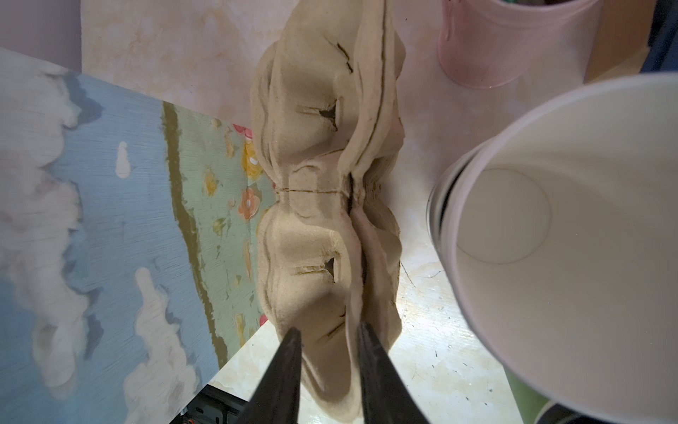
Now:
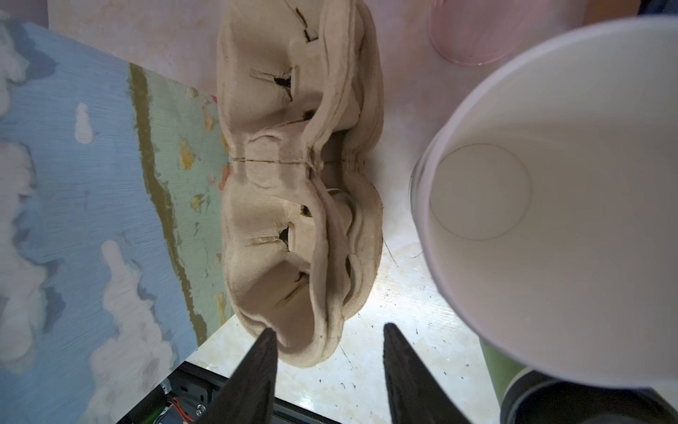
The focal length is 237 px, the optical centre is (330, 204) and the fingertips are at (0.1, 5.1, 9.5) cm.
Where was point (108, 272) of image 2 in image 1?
[141, 298]
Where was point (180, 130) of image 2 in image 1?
[205, 159]
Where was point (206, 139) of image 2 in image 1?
[227, 165]
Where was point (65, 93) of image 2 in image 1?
[109, 134]
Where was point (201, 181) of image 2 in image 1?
[223, 206]
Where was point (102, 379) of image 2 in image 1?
[133, 404]
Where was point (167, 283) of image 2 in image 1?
[191, 307]
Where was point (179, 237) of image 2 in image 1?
[203, 260]
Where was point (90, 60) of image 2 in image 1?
[131, 101]
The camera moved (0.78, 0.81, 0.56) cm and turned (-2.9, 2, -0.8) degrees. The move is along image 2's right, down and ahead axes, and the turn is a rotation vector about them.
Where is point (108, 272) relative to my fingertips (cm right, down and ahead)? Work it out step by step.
In image 1: (141, 298)
Lens distortion: small
Corrected for the turn = (141, 298) rotated by (2.9, -2, 0.8) degrees = (130, 284)
Parallax in x = 130 - 108 = 22 px
Pixels from centre = 130 - 330 = -200 px
Depth = (focal length · move right - pixels from centre · move ahead) / parallax = (237 · 0.78 - (-200) · 0.56) / 22 = (184.86 - (-112)) / 22 = 296.86 / 22 = 13.5 cm
Right of the camera ≈ -12.6 cm
Down from the camera ≈ 3.7 cm
Offset = (right, down, depth) - fingertips = (-12.6, 3.7, 13.5) - (0.1, 5.1, 9.5) = (-12.7, -1.4, 4.0) cm
Between the fingers? no
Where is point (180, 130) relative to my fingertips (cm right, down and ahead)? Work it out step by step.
In image 1: (205, 159)
Lens distortion: small, but non-square pixels can throw off triangulation
Depth ≈ 19.6 cm
Right of the camera ≈ -12.4 cm
Down from the camera ≈ -5.7 cm
Offset = (right, down, depth) - fingertips = (-12.4, -5.7, 19.6) - (0.1, 5.1, 9.5) = (-12.5, -10.8, 10.1) cm
Between the fingers? no
